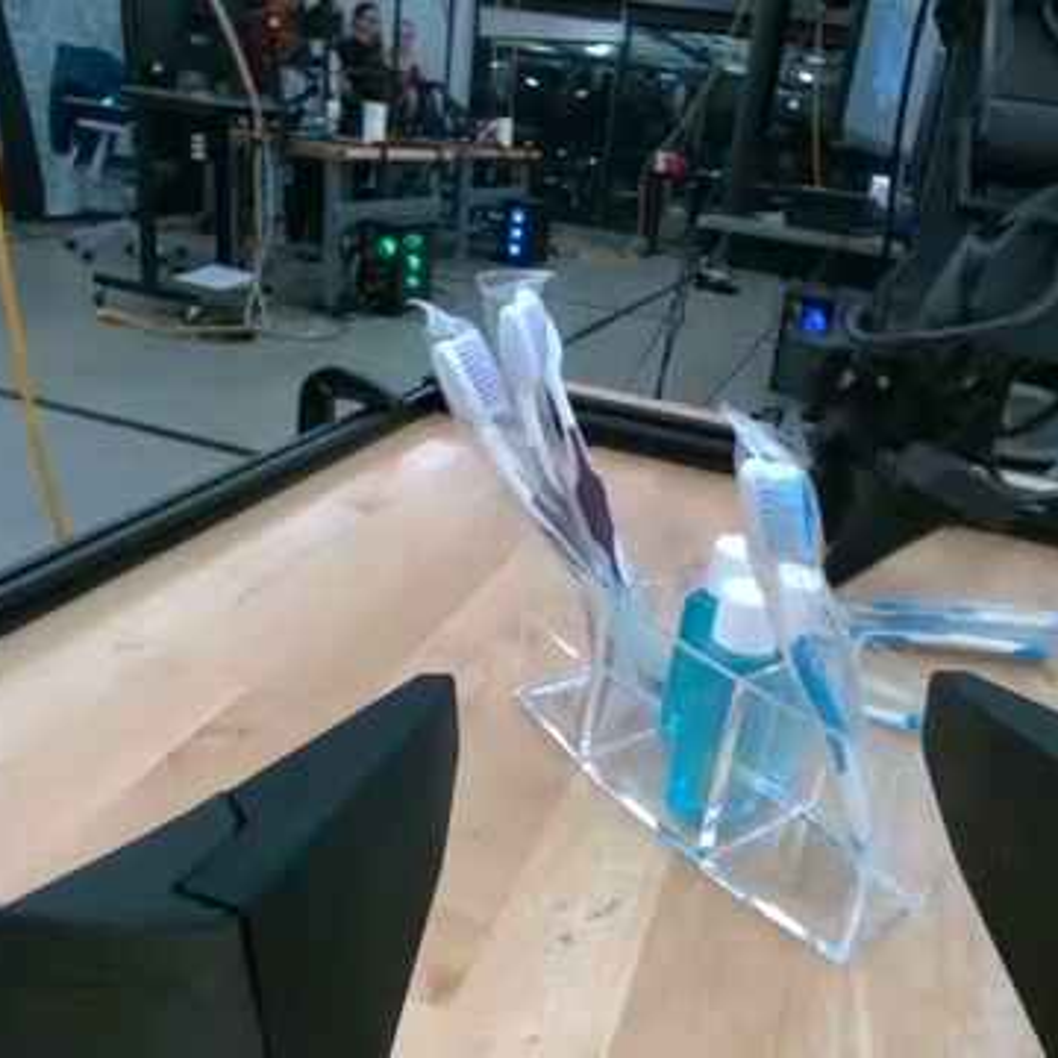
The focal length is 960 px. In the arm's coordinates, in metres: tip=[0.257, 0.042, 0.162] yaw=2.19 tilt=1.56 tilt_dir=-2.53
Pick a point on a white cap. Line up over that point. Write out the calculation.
White cap: pixel (745, 633)
Going straight down, the gripper lands: below the picture
Error right in the picture ~ 0.055 m
Error up in the picture ~ 0.209 m
Picture right, in the arm's axes = (cos(yaw), sin(yaw)) = (cos(2.19), sin(2.19)) = (-0.580, 0.814)
Picture up, in the arm's axes = (-sin(yaw), cos(yaw)) = (-0.814, -0.580)
Move = error right * picture right + error up * picture up = 0.055 * (-0.580, 0.814) + 0.209 * (-0.814, -0.580) = (-0.202, -0.076) m
New position = tip + move = (0.257, 0.042) + (-0.202, -0.076) = (0.055, -0.034) m
Length of the move = sqrt((-0.202)**2 + (-0.076)**2) = 0.216 m
Lined up before the move (within 0.02 m)? 0.216 >= 0.02, so no
